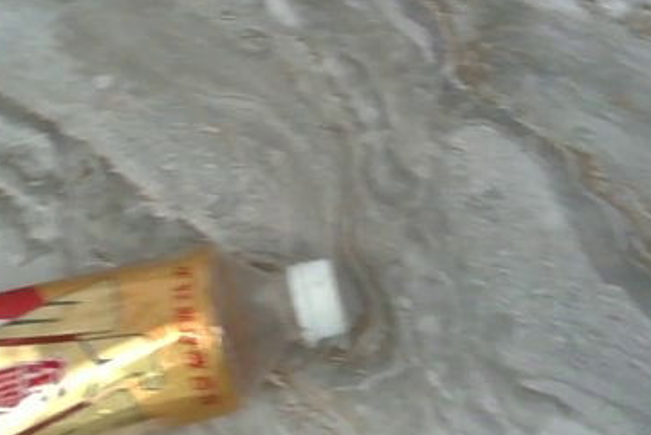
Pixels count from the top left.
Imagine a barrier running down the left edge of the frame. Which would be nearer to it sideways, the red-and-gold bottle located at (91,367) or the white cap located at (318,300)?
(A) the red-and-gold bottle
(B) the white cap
A
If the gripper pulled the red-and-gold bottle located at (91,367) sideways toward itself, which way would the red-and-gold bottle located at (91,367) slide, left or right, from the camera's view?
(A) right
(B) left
A
